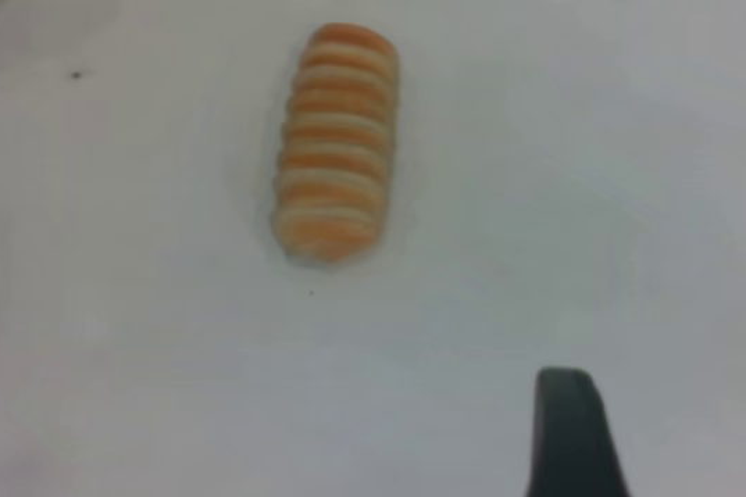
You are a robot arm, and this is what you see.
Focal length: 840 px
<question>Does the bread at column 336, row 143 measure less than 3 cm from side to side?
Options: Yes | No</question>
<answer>No</answer>
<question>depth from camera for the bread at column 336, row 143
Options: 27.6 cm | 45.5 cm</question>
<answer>45.5 cm</answer>
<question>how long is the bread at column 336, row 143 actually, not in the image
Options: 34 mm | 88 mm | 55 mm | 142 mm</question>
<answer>142 mm</answer>
